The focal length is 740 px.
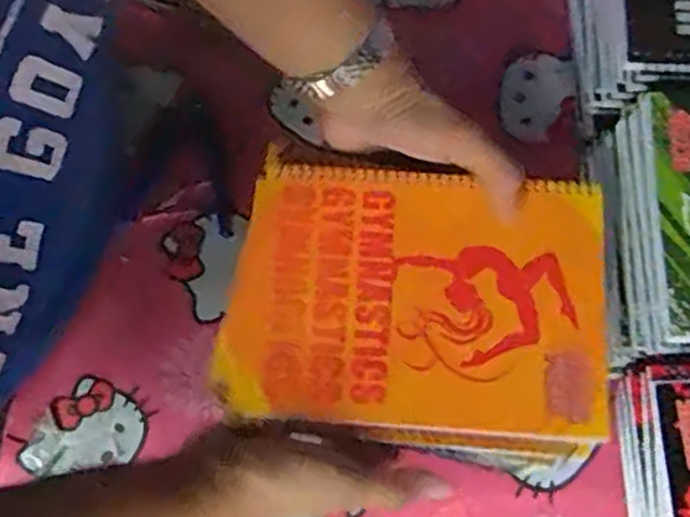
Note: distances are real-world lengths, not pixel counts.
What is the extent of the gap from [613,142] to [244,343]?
0.275 m

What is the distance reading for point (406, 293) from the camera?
423 mm

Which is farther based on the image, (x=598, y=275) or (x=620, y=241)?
(x=620, y=241)

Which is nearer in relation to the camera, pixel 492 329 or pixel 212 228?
pixel 492 329

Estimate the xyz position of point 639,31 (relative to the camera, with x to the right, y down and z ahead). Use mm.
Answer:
(183, -141, 461)

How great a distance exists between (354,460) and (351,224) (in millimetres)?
134

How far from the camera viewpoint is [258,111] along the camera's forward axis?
1.922 feet

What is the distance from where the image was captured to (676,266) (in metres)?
0.420

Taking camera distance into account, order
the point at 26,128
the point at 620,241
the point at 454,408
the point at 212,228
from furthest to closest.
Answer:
the point at 212,228 → the point at 620,241 → the point at 454,408 → the point at 26,128

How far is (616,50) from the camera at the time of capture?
0.477 meters

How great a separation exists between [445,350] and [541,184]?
11.4 centimetres

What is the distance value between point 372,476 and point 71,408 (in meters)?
0.244

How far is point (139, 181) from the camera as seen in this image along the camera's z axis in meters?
0.576

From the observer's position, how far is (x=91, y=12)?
9.07 inches

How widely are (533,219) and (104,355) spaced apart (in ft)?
1.020

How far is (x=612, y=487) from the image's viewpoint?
1.624 feet

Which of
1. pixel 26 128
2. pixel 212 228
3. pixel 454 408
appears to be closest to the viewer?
pixel 26 128

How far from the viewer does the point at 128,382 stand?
20.39 inches

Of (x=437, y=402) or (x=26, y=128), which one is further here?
(x=437, y=402)

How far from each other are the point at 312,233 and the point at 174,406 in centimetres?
17.1

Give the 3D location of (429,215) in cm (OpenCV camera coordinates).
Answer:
(4.9, -2.5, 43.2)

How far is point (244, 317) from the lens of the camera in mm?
421

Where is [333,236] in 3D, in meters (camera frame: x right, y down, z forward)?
(-0.007, -0.013, 0.432)
